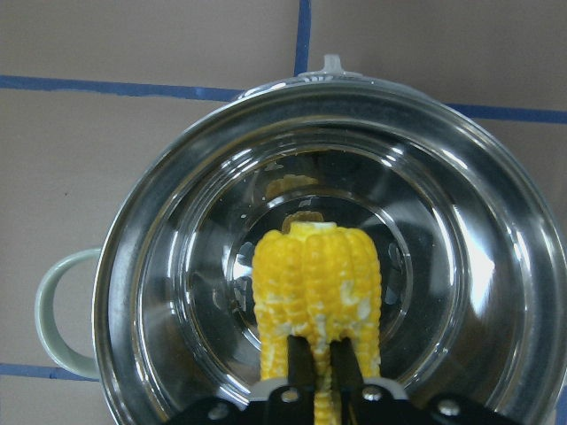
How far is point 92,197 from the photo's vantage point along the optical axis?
327 mm

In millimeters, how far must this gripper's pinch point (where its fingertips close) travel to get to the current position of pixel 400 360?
146

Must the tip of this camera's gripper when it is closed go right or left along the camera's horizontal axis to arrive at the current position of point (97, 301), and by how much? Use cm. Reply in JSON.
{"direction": "left", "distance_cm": 10.1}

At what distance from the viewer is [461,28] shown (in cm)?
31.1

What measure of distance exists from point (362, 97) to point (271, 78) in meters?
0.143

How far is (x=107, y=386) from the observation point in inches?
7.60

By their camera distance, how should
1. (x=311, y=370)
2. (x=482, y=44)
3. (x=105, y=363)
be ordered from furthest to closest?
(x=482, y=44) → (x=105, y=363) → (x=311, y=370)

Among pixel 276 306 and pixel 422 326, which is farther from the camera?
pixel 422 326

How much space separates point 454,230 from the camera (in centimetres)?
24.3

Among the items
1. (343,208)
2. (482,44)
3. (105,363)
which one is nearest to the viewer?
(105,363)

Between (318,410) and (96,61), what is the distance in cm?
29.9

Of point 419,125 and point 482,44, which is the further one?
point 482,44

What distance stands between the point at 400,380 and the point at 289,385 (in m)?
0.185

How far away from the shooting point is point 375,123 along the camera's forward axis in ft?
0.661

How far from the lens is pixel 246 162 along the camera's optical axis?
0.669 feet

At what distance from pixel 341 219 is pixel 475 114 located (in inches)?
5.50

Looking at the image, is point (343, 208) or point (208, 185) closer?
point (208, 185)

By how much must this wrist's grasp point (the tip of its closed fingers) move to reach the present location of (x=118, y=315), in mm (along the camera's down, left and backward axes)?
(-8, 94, -38)

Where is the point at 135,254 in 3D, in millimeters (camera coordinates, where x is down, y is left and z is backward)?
(21, 74, -199)

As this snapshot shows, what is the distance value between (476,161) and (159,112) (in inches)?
9.17

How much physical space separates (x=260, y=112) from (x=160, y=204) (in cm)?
6.6

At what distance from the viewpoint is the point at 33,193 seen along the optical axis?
32.8 cm

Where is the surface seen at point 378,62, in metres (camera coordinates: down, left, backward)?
(-0.115, -0.070, -0.314)

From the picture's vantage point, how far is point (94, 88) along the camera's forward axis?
0.319 m

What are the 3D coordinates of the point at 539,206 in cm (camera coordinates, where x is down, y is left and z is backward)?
(-0.2, -12.0, -19.4)

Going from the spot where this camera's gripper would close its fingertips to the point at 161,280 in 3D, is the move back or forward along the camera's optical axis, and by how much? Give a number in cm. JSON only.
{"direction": "forward", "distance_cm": 3.9}

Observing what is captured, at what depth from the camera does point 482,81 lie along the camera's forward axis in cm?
31.4
